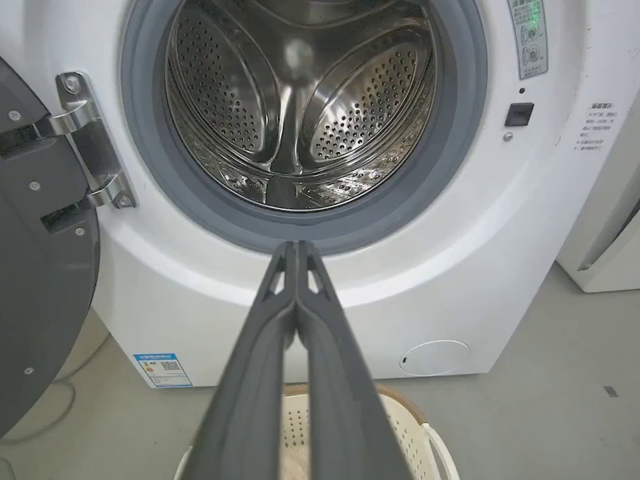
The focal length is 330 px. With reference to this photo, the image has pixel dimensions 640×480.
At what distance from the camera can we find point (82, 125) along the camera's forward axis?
274 mm

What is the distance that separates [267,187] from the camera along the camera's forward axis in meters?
0.465

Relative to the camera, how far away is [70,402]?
583 millimetres

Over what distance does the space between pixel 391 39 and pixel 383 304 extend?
1.042 feet

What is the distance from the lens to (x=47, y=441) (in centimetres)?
52.9

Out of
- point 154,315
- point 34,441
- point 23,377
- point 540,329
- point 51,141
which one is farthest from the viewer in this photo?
point 540,329

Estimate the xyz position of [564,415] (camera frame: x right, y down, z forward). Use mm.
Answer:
(410, 294, 552)

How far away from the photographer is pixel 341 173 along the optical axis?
44.4 cm

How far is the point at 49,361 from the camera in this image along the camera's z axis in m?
0.319

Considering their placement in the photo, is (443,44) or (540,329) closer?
(443,44)

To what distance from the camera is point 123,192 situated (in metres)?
0.336

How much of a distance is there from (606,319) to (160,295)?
2.838ft

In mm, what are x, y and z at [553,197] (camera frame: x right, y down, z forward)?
(248, -45, 352)

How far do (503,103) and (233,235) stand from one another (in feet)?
1.035

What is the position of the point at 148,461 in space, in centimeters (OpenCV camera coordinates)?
(-28.0, 36.2, 51.1)

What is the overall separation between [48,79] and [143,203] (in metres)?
0.142

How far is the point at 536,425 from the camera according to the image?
0.544 meters

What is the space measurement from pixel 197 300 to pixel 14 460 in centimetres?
46.7

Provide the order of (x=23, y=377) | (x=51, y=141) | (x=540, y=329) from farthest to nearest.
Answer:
(x=540, y=329), (x=23, y=377), (x=51, y=141)

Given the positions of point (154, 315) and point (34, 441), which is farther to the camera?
point (34, 441)

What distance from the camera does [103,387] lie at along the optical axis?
0.606 meters

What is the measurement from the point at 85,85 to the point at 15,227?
0.137 meters
